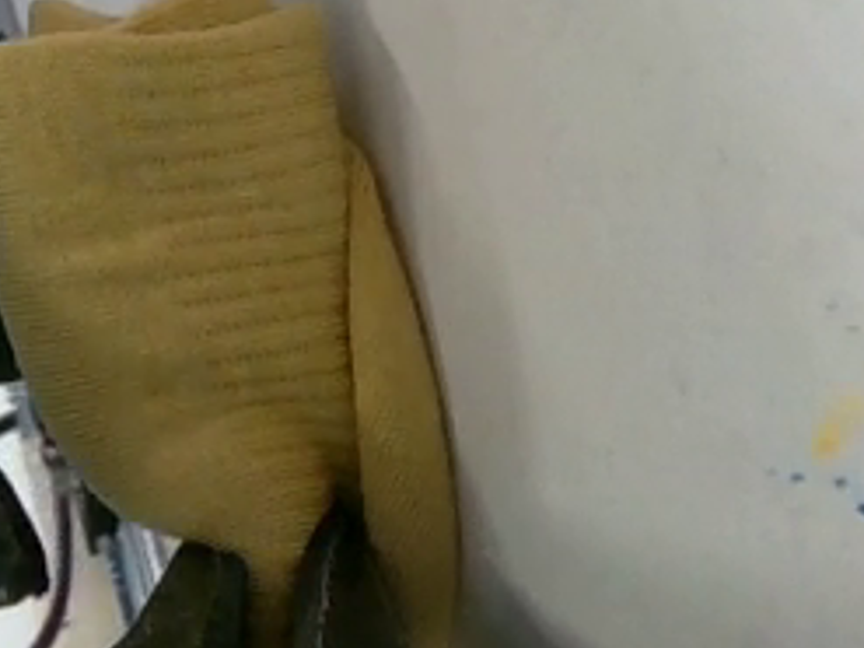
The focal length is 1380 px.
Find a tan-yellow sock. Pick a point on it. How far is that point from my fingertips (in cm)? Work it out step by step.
Where the fingertips would meet: pixel (287, 546), depth ≈ 14.9 cm
Tan-yellow sock: pixel (194, 267), depth ≈ 13.2 cm
Ahead = object depth - fingertip depth = 13.2 - 14.9 = -1.7 cm
Right of the fingertips ≈ -0.8 cm
Down from the fingertips ≈ -2.9 cm
Total distance = √(ahead² + right² + down²) = √((-1.7)² + (-0.8)² + (-2.9)²) = 3.5 cm
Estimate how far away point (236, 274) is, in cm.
13.2
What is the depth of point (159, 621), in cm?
10.9
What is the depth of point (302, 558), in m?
0.129
